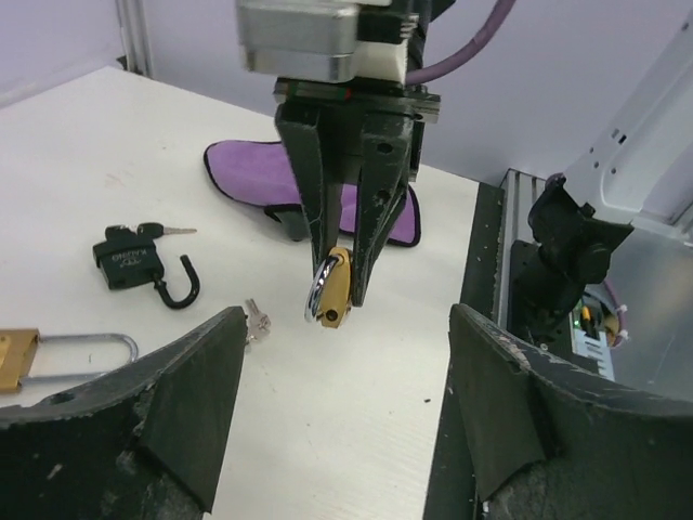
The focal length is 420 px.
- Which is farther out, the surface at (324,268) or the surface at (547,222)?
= surface at (547,222)
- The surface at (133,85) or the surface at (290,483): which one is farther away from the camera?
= surface at (133,85)
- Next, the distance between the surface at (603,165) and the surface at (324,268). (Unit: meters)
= 0.296
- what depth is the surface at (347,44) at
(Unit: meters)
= 0.139
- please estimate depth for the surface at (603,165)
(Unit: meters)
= 0.375
